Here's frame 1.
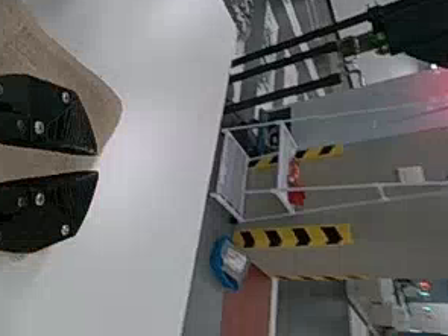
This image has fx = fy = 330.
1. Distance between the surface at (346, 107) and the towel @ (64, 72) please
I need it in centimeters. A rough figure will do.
251 cm.
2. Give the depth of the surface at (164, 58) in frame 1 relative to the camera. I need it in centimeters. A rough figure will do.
52 cm.
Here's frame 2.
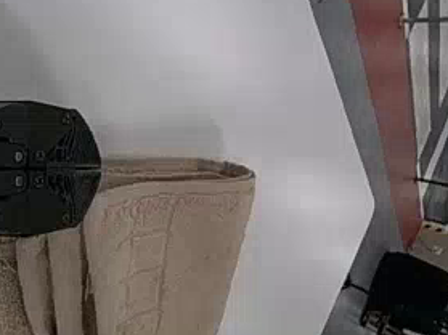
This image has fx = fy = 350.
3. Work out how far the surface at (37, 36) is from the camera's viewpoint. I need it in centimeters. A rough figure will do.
19 cm.
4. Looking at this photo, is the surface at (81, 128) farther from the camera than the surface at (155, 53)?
No.
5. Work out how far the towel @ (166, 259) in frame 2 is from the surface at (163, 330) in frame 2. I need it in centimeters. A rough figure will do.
6 cm.
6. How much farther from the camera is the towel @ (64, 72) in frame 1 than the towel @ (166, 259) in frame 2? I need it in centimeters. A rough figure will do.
7 cm.
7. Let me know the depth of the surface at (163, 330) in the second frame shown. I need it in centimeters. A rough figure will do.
27 cm.
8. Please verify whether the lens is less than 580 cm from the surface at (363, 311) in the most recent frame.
Yes.
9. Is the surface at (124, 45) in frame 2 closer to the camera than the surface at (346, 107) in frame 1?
Yes.
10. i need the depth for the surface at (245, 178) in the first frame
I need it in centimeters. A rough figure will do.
256 cm.
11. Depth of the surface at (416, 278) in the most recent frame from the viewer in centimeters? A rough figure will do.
413 cm.
